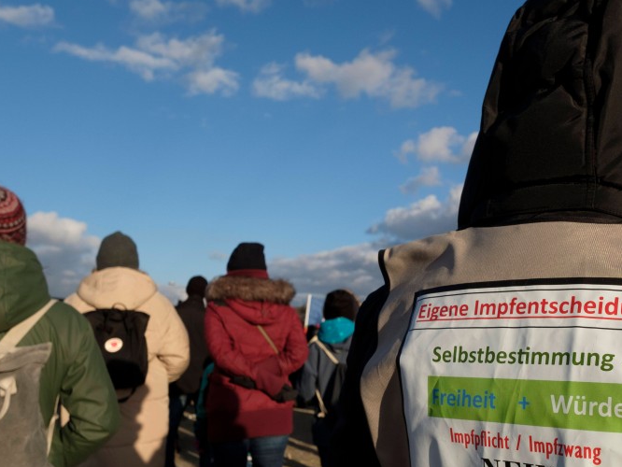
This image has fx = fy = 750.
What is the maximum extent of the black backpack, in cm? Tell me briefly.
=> It comes to about 37 centimetres.
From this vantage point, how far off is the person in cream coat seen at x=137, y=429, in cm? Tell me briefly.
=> The depth is 322 centimetres.
